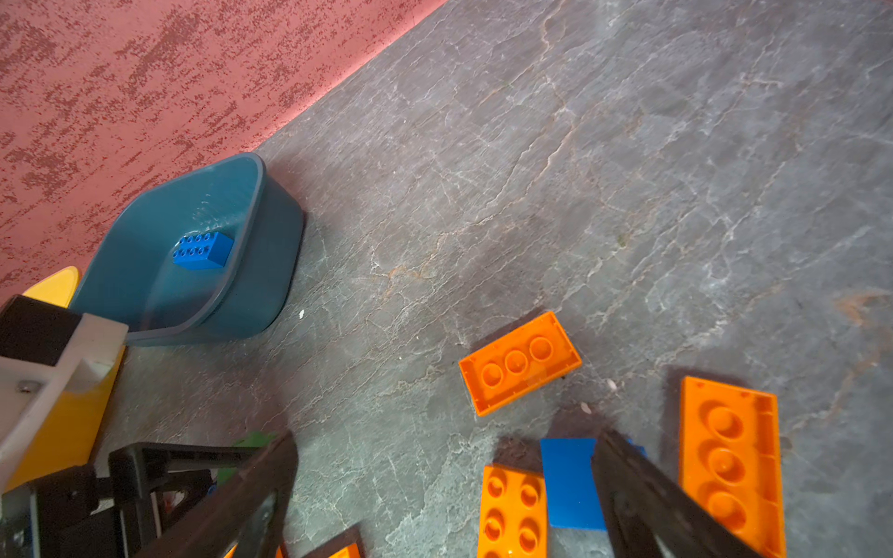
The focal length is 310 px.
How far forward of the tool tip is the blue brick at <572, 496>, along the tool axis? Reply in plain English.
Around 0.018 m to go.
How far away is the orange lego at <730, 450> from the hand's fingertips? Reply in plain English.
roughly 0.132 m
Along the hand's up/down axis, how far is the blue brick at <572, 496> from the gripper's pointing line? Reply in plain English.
The blue brick at <572, 496> is 0.056 m down.
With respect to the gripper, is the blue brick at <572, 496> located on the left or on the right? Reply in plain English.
The answer is right.
